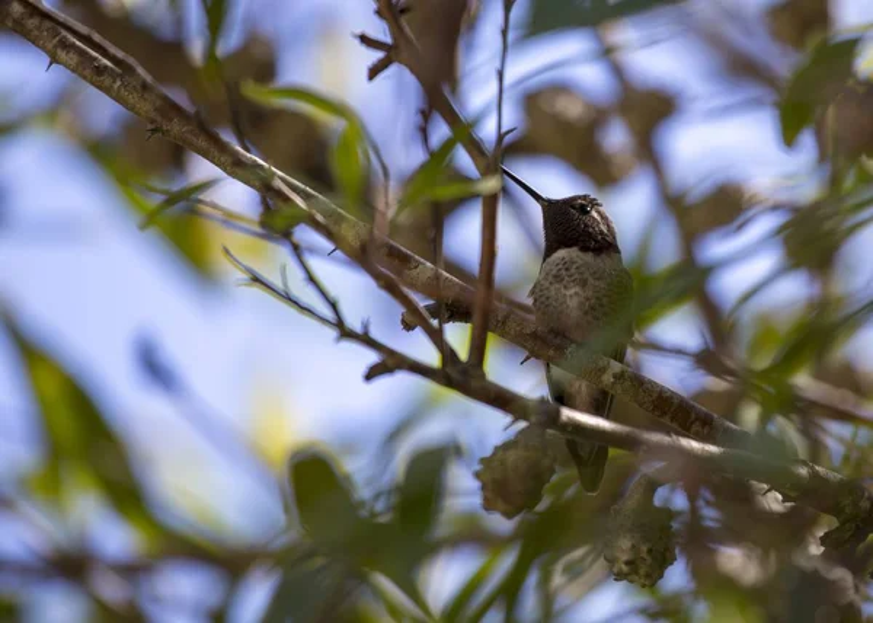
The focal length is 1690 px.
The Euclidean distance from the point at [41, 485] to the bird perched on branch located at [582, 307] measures 19.3 cm.
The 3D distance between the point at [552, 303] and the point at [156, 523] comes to 14.1 cm.
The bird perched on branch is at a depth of 48.4 cm.
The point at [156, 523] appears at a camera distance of 51.8 cm.
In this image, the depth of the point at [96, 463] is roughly 53.5 cm.
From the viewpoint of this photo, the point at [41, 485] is 55.1 cm away.
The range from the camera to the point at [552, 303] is 48.6 cm.
